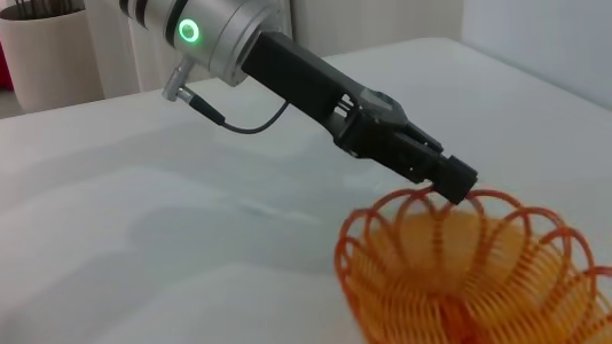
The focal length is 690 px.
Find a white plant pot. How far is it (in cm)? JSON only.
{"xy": [51, 54], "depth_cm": 213.0}
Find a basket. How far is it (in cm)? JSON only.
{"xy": [480, 309], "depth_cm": 38.3}
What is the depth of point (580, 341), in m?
0.34
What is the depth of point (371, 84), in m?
0.72
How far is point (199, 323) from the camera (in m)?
0.40
